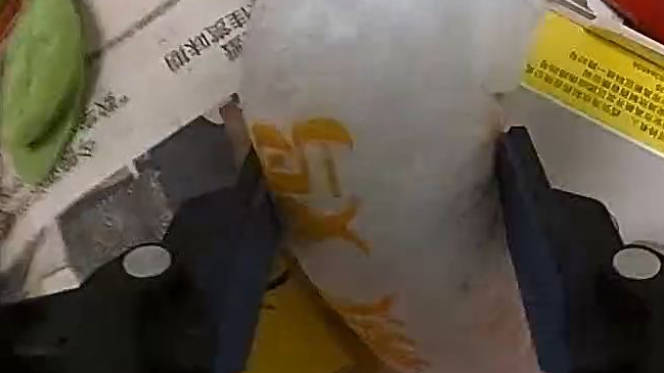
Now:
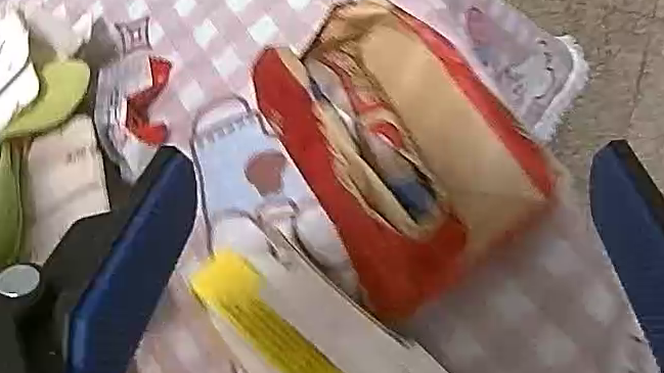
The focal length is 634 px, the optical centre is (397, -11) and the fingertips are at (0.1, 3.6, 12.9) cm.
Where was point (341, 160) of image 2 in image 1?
out of view
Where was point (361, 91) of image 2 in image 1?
out of view
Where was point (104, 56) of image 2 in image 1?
out of view
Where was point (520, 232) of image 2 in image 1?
out of view
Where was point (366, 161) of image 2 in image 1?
out of view
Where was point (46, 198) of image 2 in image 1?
[122, 15]
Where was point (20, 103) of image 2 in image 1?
out of view
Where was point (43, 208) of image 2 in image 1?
[119, 30]
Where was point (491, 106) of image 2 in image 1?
out of view
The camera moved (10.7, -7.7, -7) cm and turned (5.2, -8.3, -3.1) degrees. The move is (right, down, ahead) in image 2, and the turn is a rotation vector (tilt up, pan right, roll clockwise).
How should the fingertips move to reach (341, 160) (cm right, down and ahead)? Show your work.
Match in image 1: out of view, so can't triangulate
Estimated depth ≈ 21.6 cm
Right of the camera ≈ -2.0 cm
Down from the camera ≈ 6.0 cm
From the fingertips = (right, down, depth) - fingertips = (-2.0, 6.0, 21.6) - (0.1, 3.6, 12.9) = (-2.1, 2.4, 8.7) cm
Would the fingertips close on that exact spot? no
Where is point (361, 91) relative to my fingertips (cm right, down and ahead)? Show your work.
Match in image 1: out of view, so can't triangulate
Estimated depth ≈ 22.3 cm
Right of the camera = (x - centre x) · depth / focal length = (361 - 397) · 22.3 / 634 = -1.3 cm
Down from the camera = (y - centre y) · depth / focal length = (91 - (-11)) · 22.3 / 634 = 3.6 cm
From the fingertips = (right, down, depth) - fingertips = (-1.3, 3.6, 22.3) - (0.1, 3.6, 12.9) = (-1.4, 0.0, 9.4) cm
Would the fingertips close on that exact spot? no
